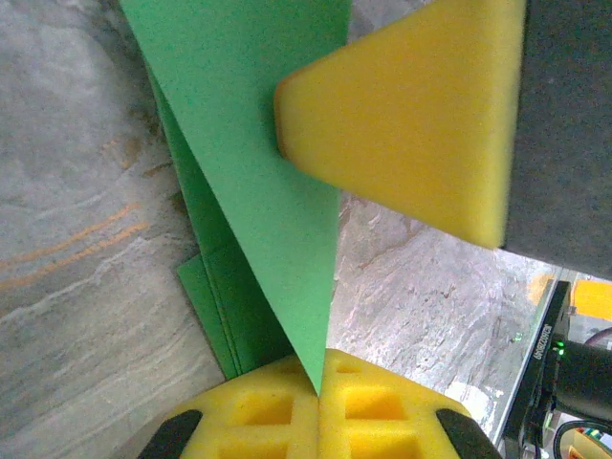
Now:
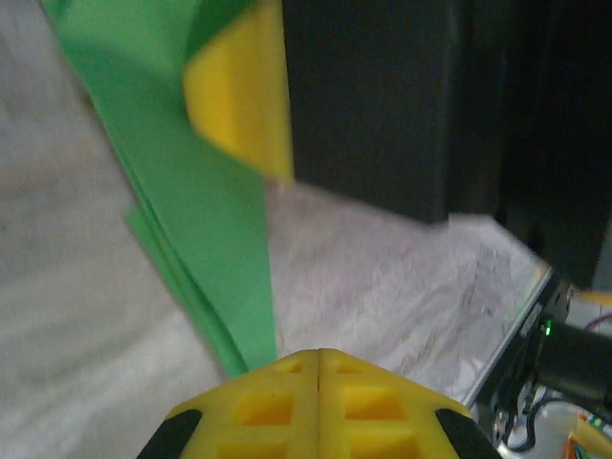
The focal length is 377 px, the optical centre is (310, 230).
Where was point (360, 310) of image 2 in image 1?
[412, 364]
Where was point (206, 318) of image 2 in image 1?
hidden
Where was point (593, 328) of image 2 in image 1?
[591, 344]
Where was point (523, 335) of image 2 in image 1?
[538, 357]
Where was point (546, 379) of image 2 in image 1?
[566, 404]
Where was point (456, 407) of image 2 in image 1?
on the gripper
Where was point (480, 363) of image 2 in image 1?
[505, 394]
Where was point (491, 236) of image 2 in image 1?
[513, 262]
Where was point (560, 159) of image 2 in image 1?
out of view
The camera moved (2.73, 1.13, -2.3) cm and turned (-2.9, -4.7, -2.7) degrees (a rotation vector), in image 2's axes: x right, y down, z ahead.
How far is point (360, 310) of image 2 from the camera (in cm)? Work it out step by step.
Match in image 1: (412, 364)
Lens distortion: small
Without the rotation = (412, 364) rotated by (2.9, 4.7, 2.7) degrees = (438, 351)
Disparity in x = 438 - 360 = 78 px
Pixels from centre = 438 - 310 = 128 px
Depth = (focal length × move right - pixels from centre × move ahead) / disparity = (377 × 2.73 - 128 × (-2.3)) / 78 = (1029.21 - (-294.4)) / 78 = 1323.61 / 78 = 17.0 cm
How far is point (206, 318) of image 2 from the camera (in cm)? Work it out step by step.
Match in image 1: hidden, so can't triangulate
Estimated depth ≈ 11.4 cm
